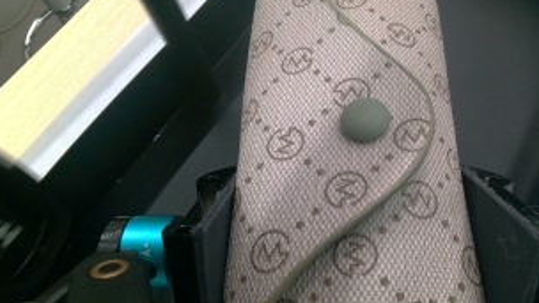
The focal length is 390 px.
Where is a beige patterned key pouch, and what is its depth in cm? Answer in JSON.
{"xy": [353, 259], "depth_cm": 6.7}
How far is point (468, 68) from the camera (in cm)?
17.4
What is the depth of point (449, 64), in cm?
17.6
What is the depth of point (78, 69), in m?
0.226
